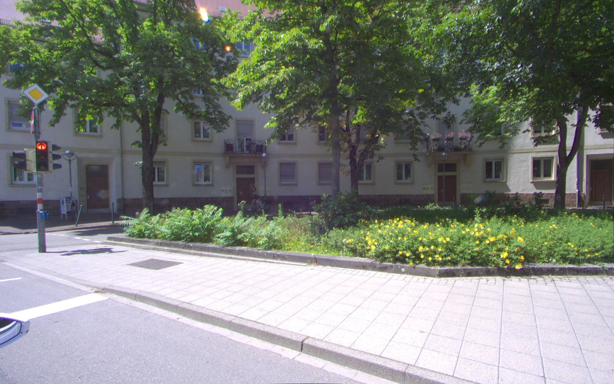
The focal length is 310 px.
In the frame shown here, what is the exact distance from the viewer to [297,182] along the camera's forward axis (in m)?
24.1

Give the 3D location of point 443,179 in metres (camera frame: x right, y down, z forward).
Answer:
(10.36, -1.36, 23.99)

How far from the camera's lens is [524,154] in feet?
73.0

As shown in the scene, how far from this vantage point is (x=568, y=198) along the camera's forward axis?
70.0 feet

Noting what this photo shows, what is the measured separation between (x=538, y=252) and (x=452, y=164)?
2187cm

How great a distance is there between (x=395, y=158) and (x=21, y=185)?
24.0 meters

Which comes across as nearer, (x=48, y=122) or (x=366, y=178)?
(x=48, y=122)

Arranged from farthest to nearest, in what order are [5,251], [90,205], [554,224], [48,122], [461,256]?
[90,205], [48,122], [5,251], [554,224], [461,256]

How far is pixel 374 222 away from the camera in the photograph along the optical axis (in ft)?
21.4

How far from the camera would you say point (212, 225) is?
8.57 m

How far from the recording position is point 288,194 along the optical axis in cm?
2400

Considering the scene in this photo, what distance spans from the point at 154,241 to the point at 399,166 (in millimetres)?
20080

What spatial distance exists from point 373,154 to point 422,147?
636 centimetres

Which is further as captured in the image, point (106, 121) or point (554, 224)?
point (106, 121)

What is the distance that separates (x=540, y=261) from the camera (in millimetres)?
4983

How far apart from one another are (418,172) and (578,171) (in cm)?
1010

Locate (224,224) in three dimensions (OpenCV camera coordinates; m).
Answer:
(-2.46, 0.74, 9.24)

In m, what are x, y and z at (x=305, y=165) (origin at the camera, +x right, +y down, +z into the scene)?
(-0.13, -2.37, 24.13)

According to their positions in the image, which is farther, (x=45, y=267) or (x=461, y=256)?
(x=45, y=267)

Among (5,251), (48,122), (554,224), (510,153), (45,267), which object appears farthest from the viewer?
(510,153)

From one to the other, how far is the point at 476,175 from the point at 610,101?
49.2 ft

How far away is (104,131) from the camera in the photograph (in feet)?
65.8

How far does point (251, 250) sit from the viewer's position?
6.89 m
